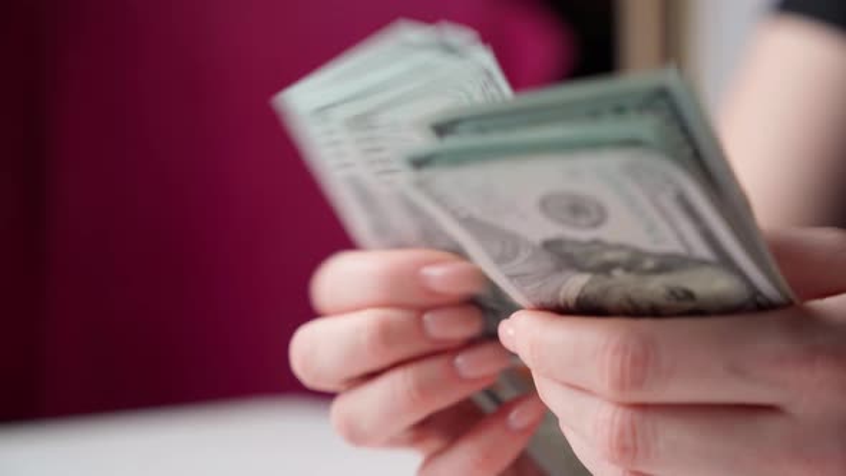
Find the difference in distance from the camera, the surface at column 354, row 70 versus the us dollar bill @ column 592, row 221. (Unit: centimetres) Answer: 6.5 centimetres
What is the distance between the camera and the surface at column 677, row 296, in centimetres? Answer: 32.7 centimetres
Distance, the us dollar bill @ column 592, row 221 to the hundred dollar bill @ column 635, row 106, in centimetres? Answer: 3.5 centimetres
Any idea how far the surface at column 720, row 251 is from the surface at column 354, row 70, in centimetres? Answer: 12.6 centimetres
